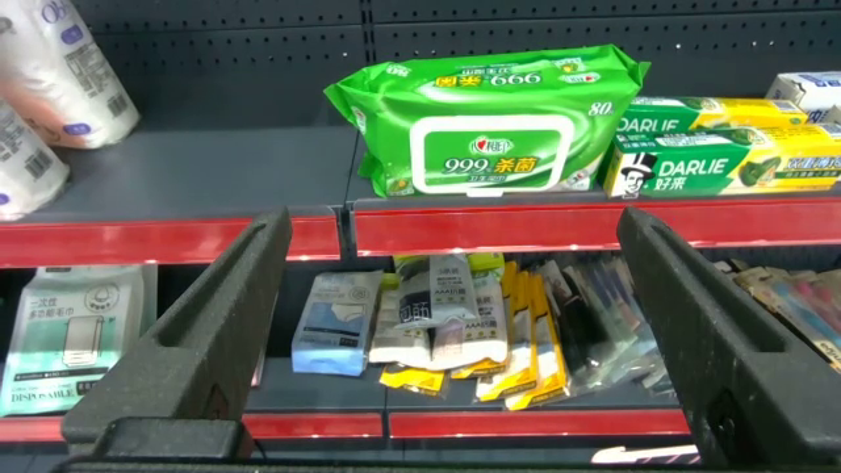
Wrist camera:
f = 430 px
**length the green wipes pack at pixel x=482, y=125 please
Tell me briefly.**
The overall length of the green wipes pack at pixel x=482, y=125 works out to 199 millimeters.

